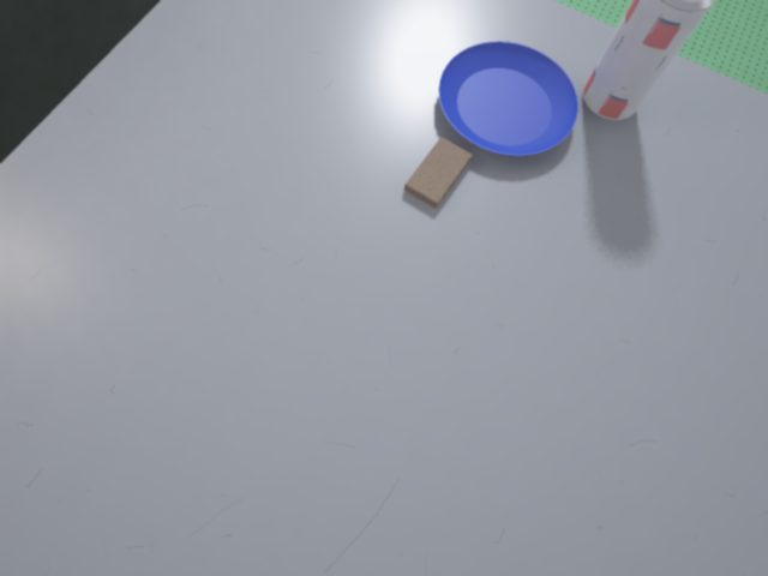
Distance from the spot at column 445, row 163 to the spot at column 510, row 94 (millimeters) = 110
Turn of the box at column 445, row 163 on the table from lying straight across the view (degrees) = 57
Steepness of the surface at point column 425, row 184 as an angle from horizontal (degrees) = 0
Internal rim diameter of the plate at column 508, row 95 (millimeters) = 128
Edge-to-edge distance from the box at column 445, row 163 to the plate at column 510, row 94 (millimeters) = 9
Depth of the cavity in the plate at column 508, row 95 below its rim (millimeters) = 14
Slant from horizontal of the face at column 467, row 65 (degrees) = 33
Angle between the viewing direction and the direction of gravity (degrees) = 22
